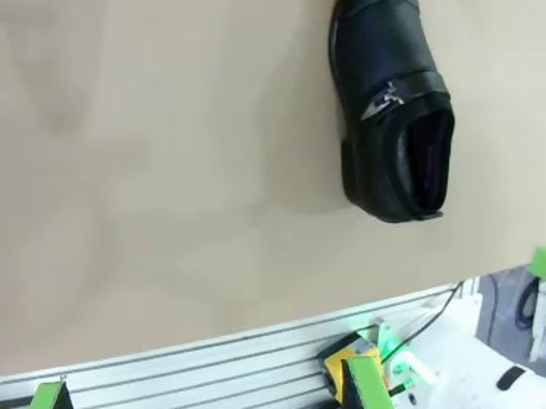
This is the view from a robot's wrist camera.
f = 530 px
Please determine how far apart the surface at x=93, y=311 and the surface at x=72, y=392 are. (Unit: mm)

227 mm.

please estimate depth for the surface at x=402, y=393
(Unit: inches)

32.5 in.

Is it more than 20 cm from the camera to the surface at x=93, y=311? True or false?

True.

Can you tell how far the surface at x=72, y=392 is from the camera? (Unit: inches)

23.9 in.

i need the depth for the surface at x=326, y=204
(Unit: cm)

54.2 cm.

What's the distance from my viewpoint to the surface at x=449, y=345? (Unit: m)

0.805 m.

